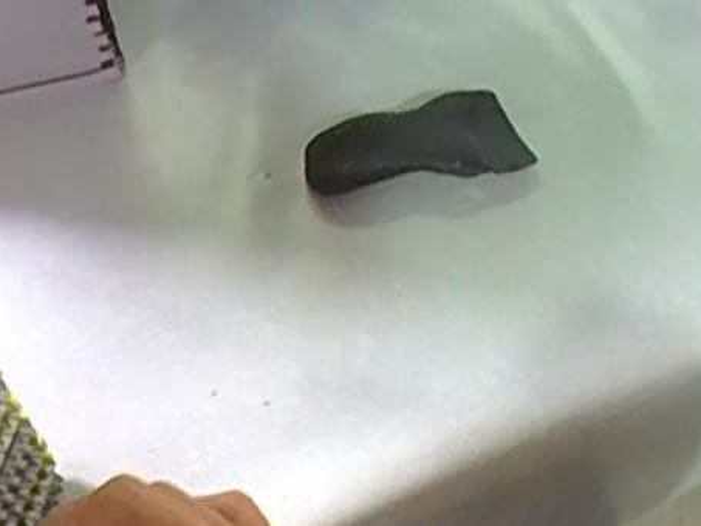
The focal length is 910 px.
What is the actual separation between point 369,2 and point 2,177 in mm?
242

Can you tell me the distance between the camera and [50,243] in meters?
0.456

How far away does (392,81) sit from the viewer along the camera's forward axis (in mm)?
551

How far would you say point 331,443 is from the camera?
38.8 cm

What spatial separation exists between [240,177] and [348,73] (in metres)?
0.109

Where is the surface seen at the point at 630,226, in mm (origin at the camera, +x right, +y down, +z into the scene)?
(143, -19, 465)

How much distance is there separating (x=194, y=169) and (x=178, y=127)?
0.125 feet

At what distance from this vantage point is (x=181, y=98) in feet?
1.738

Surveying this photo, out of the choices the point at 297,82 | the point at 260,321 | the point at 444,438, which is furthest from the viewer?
the point at 297,82

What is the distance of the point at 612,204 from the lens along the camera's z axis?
0.472m

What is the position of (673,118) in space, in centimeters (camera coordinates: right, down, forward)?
(18.8, -8.4, 52.6)

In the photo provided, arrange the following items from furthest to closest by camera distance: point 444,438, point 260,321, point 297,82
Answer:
1. point 297,82
2. point 260,321
3. point 444,438

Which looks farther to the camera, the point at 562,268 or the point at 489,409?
the point at 562,268

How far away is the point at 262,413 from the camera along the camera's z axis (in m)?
0.397

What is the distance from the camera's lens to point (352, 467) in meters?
0.381

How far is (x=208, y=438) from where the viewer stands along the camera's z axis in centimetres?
38.8

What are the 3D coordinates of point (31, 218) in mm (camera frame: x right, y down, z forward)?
(-161, -22, 465)

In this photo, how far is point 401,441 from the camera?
15.27 inches

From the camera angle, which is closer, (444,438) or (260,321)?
(444,438)

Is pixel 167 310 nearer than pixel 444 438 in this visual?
No

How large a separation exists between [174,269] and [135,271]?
19 millimetres

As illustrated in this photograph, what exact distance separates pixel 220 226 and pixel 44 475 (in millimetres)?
156

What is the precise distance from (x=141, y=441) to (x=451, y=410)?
0.436 feet
